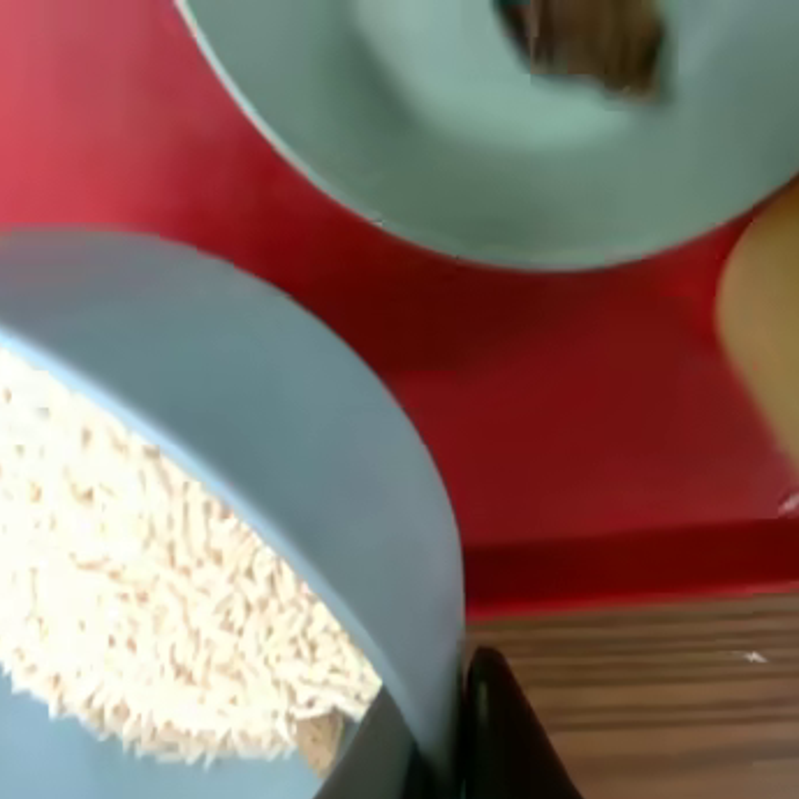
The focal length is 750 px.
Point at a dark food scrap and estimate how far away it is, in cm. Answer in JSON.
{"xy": [591, 38], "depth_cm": 13.8}
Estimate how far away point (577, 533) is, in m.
0.210
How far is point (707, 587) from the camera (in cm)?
19.5
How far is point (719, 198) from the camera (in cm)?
13.6
